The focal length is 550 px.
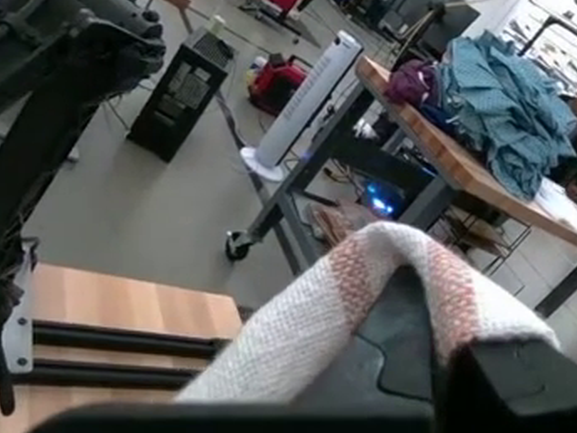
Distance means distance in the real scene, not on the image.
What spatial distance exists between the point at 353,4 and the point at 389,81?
387.9cm

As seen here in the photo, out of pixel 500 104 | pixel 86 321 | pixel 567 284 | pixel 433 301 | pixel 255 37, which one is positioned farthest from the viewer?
pixel 255 37

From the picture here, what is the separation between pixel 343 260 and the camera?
0.101m

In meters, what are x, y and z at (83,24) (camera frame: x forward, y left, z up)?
(0.374, 0.134, 0.127)

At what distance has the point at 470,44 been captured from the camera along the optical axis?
5.721 ft

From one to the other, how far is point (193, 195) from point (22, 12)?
2264 mm

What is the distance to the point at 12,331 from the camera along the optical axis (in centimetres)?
63.5

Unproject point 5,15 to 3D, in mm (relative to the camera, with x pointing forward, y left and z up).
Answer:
(347, 168, 121)

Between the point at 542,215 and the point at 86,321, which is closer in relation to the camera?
the point at 86,321

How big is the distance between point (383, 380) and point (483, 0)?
517.2 centimetres

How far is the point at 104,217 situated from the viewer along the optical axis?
2.144m

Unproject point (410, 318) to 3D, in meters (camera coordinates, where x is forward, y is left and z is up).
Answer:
(0.078, -0.018, -0.015)

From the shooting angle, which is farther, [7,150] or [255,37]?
[255,37]

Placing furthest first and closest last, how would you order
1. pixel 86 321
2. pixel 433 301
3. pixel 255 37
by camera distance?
1. pixel 255 37
2. pixel 86 321
3. pixel 433 301

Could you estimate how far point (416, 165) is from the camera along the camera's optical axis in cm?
233.8

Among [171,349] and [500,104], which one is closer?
[171,349]

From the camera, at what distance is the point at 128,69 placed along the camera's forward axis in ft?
1.372

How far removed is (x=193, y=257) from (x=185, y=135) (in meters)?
0.715

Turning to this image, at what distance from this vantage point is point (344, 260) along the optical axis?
10.1 cm

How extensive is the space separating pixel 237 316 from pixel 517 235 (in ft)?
7.369

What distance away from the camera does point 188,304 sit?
34.13 inches

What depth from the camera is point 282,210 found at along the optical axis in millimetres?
2128

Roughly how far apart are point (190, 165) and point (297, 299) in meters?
2.757
